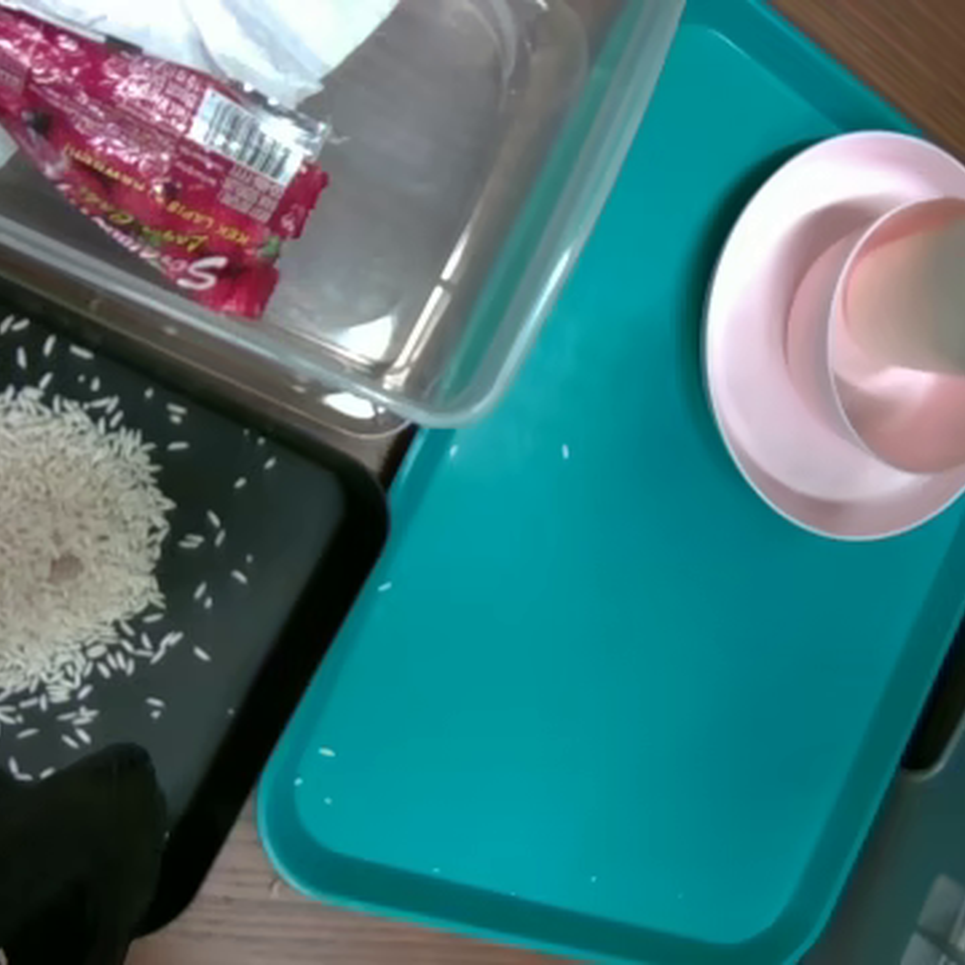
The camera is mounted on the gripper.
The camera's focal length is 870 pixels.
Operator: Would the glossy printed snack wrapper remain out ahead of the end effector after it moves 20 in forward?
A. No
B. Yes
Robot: A
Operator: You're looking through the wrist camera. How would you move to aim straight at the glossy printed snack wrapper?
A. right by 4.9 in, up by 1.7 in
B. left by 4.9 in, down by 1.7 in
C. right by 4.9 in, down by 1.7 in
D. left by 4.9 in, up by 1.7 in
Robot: D
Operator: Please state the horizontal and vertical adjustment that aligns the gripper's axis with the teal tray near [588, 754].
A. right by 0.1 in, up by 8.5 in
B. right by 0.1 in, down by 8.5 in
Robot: B
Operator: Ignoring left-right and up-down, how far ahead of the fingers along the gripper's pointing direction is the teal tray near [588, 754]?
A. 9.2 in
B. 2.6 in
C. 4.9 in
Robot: A
